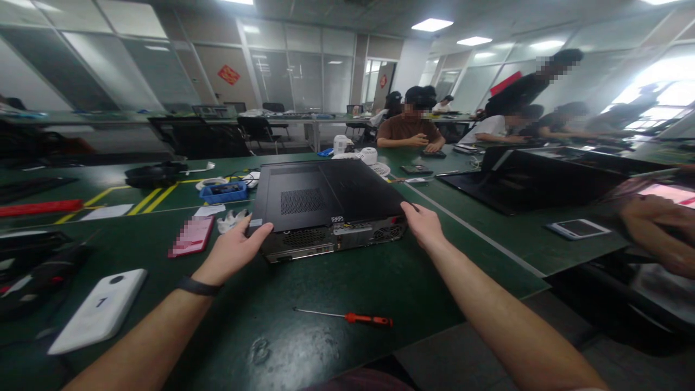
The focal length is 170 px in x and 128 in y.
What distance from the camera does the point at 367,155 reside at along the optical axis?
32.20 inches

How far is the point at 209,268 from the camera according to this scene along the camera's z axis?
0.253 m

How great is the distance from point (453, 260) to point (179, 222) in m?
0.766

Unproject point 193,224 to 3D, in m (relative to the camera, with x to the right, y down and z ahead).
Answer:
(-0.438, 0.112, 0.515)

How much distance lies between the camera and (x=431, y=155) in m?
1.242

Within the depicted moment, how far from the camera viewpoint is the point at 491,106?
6.165 ft

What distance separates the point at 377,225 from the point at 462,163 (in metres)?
1.079

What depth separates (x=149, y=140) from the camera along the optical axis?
204.1 cm

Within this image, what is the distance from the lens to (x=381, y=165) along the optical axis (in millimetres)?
860

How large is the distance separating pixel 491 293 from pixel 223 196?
770 millimetres

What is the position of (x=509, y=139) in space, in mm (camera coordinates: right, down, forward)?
(1593, -710, 1617)

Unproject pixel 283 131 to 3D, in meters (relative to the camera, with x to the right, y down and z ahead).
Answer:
(-1.403, -2.151, 4.335)

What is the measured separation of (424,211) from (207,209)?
2.265 ft

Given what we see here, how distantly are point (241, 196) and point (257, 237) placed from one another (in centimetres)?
43.3

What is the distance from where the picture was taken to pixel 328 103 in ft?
22.587

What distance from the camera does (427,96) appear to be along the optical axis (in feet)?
3.927

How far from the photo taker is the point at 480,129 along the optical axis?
168.9cm
